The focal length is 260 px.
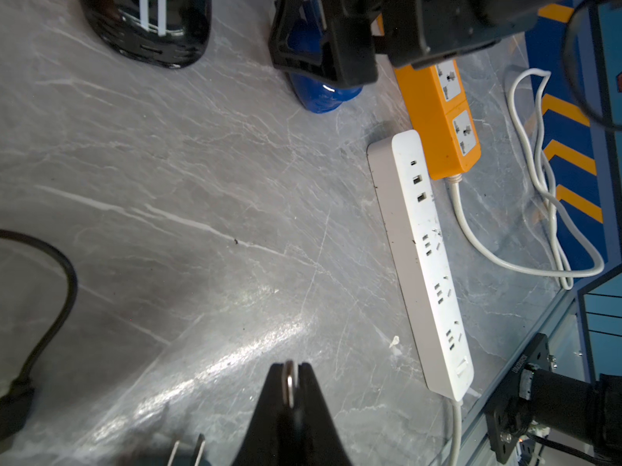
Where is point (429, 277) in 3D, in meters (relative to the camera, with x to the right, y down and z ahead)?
(0.097, 0.034, 0.224)

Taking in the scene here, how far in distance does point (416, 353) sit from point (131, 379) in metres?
0.23

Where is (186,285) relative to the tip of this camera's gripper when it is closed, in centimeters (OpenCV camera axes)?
(-5.9, -2.3, 3.9)

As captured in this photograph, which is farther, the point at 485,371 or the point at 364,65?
the point at 485,371

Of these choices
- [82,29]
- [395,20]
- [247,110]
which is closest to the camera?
[395,20]

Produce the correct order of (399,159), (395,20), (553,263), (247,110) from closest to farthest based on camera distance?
(395,20) → (247,110) → (399,159) → (553,263)

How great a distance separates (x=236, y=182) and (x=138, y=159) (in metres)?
0.05

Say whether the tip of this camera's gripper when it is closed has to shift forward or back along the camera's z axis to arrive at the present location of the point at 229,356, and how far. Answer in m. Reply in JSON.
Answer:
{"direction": "forward", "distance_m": 0.051}

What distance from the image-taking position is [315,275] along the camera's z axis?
7.31 inches

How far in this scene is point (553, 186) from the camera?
18.32 inches

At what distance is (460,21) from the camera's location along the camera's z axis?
0.10 meters

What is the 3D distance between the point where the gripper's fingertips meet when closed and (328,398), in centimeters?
11.2

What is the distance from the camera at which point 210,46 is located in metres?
0.15

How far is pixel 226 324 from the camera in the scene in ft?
0.48

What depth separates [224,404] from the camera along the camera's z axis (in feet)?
0.47

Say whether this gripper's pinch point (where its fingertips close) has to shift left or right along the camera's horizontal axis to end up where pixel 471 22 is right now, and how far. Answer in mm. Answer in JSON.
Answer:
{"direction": "right", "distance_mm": 65}

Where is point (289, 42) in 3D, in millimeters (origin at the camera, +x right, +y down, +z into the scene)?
(-13, -106, 154)

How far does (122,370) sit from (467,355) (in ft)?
0.90

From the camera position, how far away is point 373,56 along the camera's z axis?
11.3 cm

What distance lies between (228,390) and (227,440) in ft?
0.08

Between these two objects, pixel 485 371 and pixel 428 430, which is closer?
pixel 428 430

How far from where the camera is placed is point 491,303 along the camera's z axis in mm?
350

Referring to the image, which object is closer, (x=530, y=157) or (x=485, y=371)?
(x=485, y=371)

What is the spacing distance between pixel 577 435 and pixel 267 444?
43.9cm

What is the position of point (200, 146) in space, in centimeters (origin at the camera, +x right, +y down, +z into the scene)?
(-6.2, -4.5, 14.1)

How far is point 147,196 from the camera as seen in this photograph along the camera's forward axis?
0.410 feet

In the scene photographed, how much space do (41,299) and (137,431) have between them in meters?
0.07
